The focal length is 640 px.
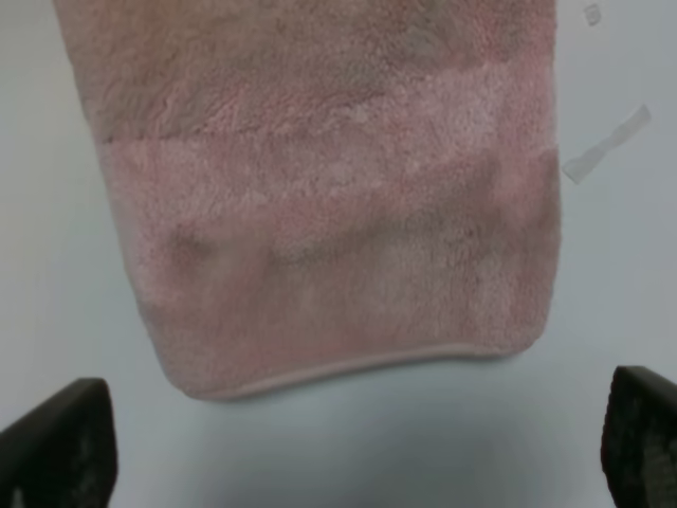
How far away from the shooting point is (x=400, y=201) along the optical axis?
234 mm

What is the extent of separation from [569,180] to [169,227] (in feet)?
0.53

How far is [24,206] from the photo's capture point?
235 millimetres

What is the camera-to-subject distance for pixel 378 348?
245 millimetres

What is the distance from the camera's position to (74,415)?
0.11 metres

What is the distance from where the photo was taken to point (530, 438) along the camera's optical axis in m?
0.30

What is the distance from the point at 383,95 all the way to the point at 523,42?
0.175 feet

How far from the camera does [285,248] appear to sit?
230mm

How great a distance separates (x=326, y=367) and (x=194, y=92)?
0.355ft

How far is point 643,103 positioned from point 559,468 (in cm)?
16.8

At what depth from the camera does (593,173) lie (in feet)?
0.88

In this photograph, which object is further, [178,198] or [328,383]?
[328,383]

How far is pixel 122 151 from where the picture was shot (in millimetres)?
218

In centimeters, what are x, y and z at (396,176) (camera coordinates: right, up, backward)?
(2.0, 2.9, -23.2)

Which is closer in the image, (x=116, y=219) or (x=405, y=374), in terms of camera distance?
(x=116, y=219)

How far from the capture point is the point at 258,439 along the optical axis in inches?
10.91

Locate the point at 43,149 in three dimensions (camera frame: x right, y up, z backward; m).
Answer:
(-0.105, 0.037, -0.230)

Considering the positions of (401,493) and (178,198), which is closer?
(178,198)

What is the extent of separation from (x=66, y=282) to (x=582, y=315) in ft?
0.70

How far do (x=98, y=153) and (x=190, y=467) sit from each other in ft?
0.45

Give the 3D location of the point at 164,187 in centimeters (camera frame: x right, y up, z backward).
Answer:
(-6.0, 2.3, -22.1)
